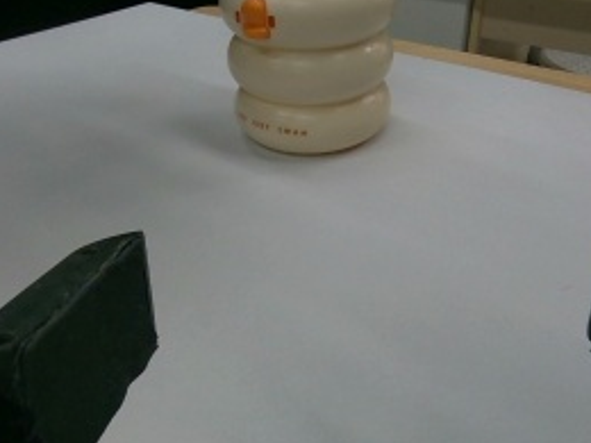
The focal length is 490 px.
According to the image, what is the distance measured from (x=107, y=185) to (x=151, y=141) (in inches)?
2.13

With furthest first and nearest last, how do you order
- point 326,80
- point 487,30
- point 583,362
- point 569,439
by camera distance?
point 487,30
point 326,80
point 583,362
point 569,439

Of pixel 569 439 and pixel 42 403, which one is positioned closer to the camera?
pixel 42 403

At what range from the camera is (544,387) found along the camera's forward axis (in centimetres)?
16.8

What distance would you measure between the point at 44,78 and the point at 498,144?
0.383 metres

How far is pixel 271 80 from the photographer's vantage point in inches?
11.01

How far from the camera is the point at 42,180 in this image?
30.4cm

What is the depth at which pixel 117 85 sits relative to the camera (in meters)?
0.424

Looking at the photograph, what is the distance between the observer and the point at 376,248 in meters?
0.235

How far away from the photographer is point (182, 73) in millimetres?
437

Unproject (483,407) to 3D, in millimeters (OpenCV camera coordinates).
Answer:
(64, 64, 165)

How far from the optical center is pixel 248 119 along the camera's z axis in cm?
31.0

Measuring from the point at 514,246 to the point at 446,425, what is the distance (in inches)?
4.10

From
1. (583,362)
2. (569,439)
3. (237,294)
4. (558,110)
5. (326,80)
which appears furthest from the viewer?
(558,110)

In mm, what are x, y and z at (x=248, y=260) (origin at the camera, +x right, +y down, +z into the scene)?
(-21, 18, 234)

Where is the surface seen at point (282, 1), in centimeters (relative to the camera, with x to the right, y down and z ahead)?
(-0.6, -11.3, 25.2)

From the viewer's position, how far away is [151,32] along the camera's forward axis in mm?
542

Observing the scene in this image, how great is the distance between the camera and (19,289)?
0.743 feet

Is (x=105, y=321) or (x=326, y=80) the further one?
(x=326, y=80)

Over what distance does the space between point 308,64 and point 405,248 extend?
0.116 m

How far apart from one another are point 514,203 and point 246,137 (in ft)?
0.574

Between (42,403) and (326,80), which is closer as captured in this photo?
(42,403)

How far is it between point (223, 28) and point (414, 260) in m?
0.412
